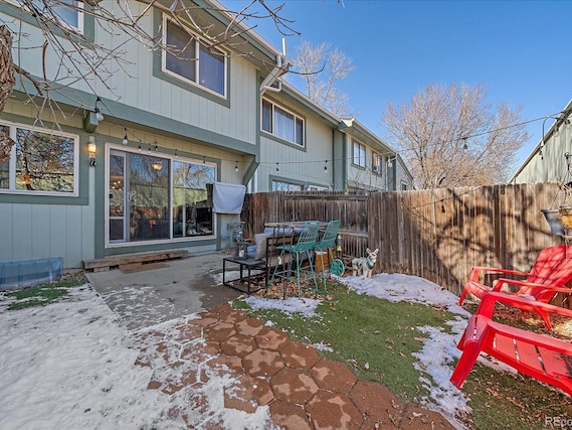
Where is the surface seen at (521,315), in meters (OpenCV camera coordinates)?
(3.08, 1.31, 3.26)

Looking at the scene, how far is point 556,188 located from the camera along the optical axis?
3.43m

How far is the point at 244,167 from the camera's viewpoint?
27.6 feet

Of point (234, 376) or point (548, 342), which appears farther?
point (234, 376)

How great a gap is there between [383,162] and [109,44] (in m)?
15.0

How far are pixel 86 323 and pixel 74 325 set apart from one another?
0.35 feet

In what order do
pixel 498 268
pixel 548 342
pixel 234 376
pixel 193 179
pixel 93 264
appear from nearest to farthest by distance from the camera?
pixel 548 342, pixel 234 376, pixel 498 268, pixel 93 264, pixel 193 179

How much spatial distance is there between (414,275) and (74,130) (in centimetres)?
727

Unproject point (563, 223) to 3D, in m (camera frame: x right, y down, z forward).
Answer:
(2.90, 0.08, 2.60)

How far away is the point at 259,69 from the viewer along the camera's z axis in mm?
7922

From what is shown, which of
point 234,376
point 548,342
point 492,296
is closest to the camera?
point 548,342

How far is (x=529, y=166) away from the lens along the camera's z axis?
777cm

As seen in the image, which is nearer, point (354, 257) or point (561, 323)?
point (561, 323)

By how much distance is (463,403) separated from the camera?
1814 millimetres

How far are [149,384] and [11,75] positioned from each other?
2.19 m

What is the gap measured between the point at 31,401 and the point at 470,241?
17.8 ft

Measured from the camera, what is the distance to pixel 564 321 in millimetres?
3095

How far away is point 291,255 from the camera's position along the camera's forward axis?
425 centimetres

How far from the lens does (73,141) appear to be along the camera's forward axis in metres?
5.16

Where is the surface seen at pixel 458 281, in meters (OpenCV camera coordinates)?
(2.93, 1.12, 4.22)

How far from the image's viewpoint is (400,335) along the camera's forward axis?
277cm

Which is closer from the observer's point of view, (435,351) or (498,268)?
(435,351)

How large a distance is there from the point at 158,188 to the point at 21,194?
2.41 metres
